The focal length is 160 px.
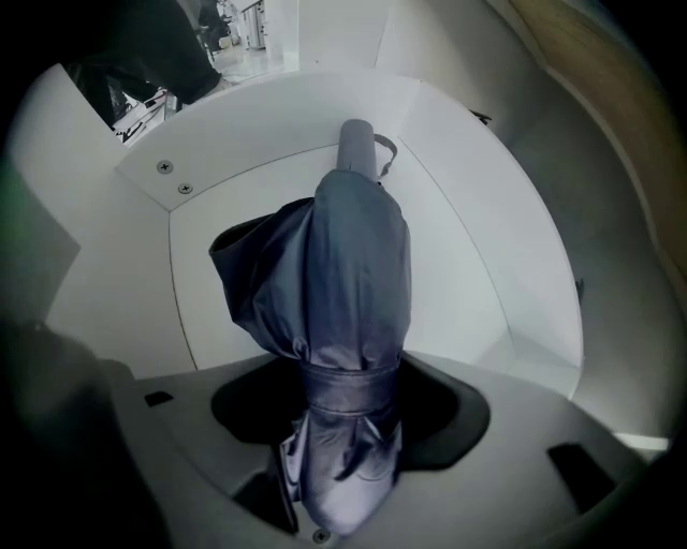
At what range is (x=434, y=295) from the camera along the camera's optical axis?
0.27 metres

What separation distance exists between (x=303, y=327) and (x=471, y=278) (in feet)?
1.13

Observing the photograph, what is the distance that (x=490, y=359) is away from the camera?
24.1cm

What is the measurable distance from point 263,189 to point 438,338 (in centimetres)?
42.3

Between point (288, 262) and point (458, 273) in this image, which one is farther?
point (458, 273)

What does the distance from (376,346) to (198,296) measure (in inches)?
11.93

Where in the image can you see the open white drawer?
(268,117)

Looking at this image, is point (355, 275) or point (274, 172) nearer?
point (355, 275)

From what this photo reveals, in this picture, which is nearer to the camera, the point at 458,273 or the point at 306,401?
the point at 306,401

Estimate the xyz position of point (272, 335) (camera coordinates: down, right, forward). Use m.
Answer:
(0.030, -0.038, 0.073)

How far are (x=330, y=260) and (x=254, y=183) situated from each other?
324mm

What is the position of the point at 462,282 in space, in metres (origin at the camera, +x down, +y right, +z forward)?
(0.017, 0.222, 0.279)

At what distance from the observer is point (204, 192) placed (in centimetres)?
26.7

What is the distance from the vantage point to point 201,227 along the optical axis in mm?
246

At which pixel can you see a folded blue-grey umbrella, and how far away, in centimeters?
(345, 288), 6.7 centimeters

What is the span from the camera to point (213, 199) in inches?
10.35

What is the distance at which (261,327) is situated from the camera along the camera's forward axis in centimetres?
7.4

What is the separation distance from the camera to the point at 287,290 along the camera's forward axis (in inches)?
2.78

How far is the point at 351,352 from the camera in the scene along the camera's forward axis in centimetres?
6.7
